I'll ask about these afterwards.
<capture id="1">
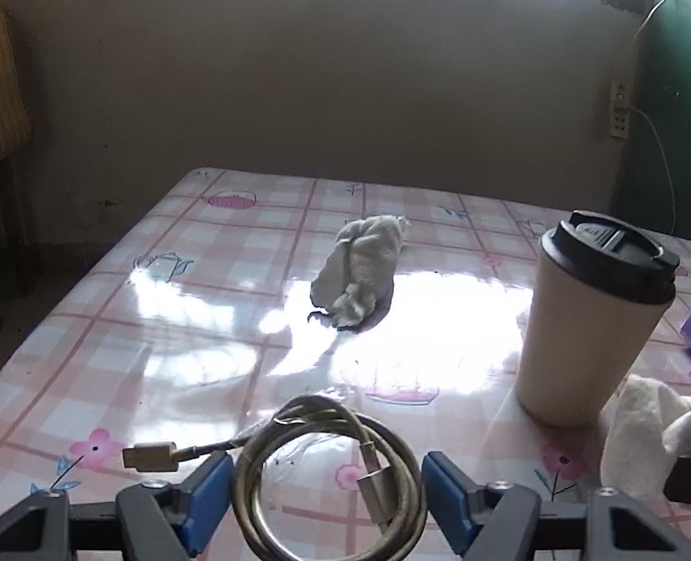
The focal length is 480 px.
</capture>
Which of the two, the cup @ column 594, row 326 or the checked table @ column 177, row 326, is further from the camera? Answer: The farther one is the checked table.
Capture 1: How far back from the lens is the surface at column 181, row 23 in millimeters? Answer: Looks like 973 mm.
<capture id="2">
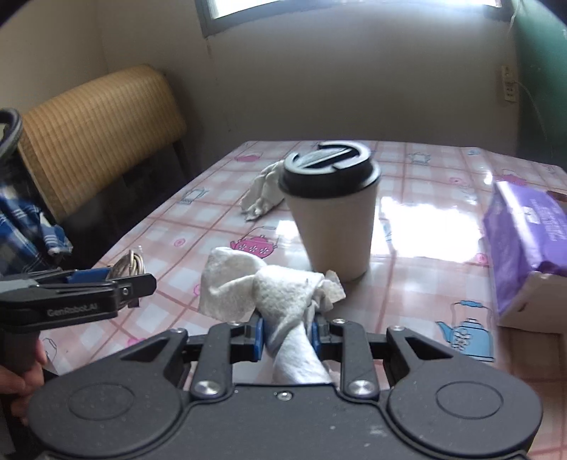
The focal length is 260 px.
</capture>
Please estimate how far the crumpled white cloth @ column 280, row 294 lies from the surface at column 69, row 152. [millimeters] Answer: The distance is about 981 mm.
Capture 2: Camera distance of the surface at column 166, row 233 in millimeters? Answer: About 396 mm from the camera.
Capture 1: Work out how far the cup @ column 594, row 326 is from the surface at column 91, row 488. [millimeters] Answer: ~271 mm
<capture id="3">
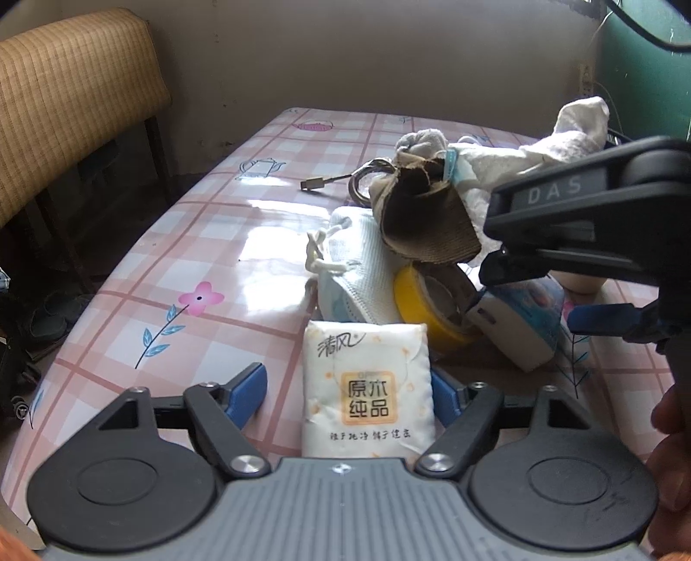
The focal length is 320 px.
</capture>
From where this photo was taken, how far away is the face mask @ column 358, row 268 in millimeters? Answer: Roughly 174 mm.
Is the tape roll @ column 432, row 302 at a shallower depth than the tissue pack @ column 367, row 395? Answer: Nope.
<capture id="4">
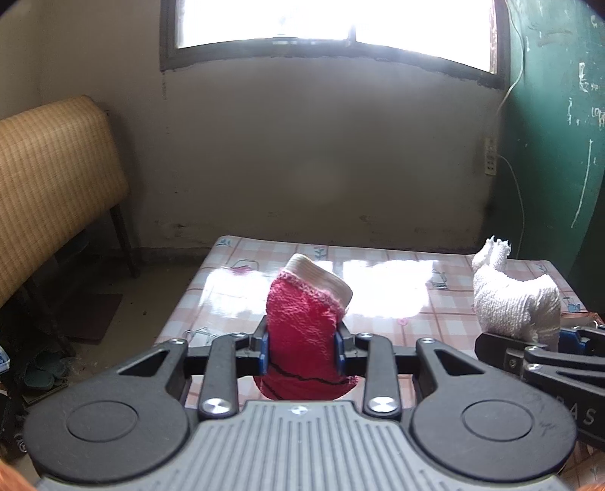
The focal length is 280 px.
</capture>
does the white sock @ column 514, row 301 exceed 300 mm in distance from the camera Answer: Nope.
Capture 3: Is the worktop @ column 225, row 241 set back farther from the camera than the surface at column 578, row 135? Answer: Yep.
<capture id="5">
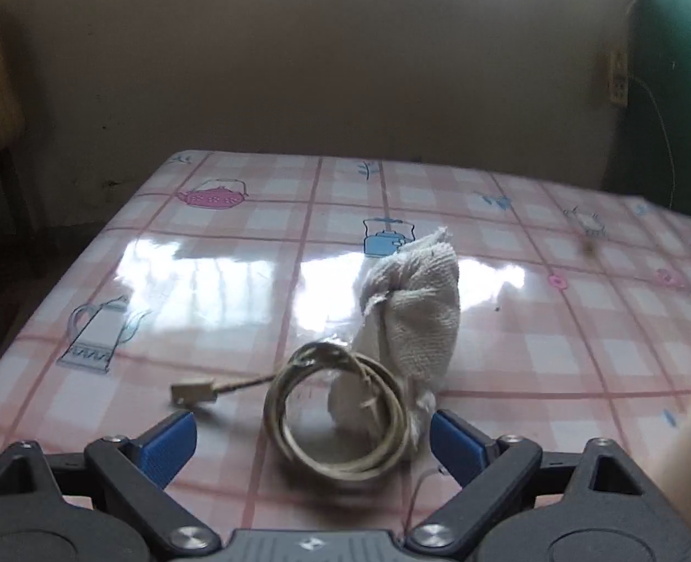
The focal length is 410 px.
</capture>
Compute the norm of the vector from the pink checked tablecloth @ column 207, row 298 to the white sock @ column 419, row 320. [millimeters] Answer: Estimated: 132 mm.
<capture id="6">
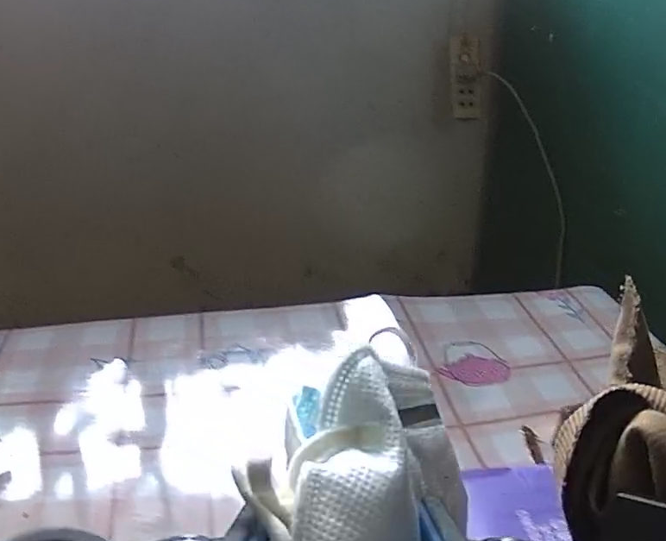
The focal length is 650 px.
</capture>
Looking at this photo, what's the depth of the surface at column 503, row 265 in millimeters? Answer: It's about 1271 mm away.
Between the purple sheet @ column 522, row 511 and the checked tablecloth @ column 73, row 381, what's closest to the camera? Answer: Closer: the purple sheet
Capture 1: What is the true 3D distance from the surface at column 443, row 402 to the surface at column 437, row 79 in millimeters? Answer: Close to 1004 mm.
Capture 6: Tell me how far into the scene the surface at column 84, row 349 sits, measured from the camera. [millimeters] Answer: About 550 mm from the camera.
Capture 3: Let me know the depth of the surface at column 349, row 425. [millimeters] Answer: Estimated at 110 mm.
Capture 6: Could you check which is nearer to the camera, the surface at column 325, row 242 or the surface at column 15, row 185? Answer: The surface at column 15, row 185 sits closer.
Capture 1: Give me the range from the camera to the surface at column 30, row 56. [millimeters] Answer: It's about 935 mm away.
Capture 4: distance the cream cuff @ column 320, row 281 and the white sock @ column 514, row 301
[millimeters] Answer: Estimated: 104 mm.
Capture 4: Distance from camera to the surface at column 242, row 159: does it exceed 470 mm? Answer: Yep.
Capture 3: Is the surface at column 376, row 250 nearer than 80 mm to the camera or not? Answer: Nope.
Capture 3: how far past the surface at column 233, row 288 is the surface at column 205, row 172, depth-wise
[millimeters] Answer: Around 947 mm, I think.
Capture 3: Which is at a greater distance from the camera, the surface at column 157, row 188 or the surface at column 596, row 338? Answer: The surface at column 157, row 188 is farther.
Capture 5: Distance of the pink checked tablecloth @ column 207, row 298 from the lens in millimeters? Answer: Close to 246 mm.
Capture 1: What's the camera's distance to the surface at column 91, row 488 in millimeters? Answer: It's about 195 mm away.
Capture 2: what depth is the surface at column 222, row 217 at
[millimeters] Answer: The depth is 403 mm.
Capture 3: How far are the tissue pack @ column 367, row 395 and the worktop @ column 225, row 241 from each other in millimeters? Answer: That's roughly 184 mm.
